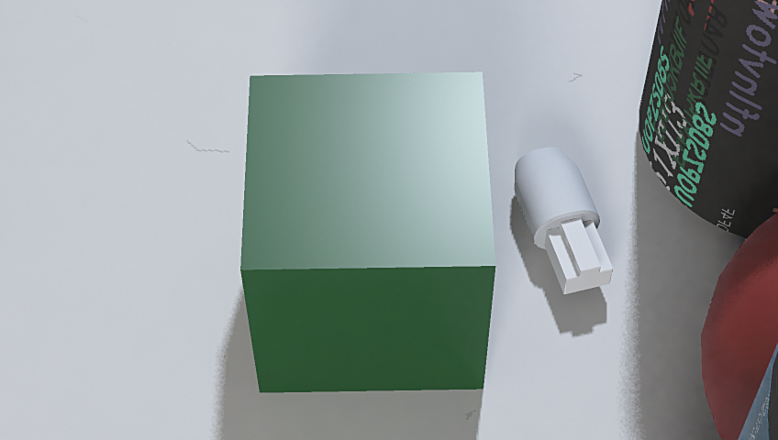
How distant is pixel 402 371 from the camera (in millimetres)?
338

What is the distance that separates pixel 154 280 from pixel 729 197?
5.50 inches

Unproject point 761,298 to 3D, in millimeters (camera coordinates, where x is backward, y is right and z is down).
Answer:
(-293, 73, 15)

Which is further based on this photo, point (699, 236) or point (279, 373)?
point (699, 236)

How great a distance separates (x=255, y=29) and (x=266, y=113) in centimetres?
8.9

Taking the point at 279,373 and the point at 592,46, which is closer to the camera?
the point at 279,373

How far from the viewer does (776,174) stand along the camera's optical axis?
13.38 inches

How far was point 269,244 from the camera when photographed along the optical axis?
1.004 ft

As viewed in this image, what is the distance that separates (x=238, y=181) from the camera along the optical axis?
38.0 cm

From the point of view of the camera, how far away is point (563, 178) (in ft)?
1.19

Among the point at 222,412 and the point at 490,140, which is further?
the point at 490,140

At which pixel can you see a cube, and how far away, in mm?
(368, 232), 308 mm

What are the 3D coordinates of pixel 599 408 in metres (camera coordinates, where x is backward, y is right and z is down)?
(-0.342, 0.048, 0.043)

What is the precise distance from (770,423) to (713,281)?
0.636 feet

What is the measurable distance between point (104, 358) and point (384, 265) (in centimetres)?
8.5

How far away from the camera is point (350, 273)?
0.30 metres

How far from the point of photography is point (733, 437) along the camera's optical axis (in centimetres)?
30.3

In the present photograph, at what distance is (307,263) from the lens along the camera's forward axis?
0.30 m
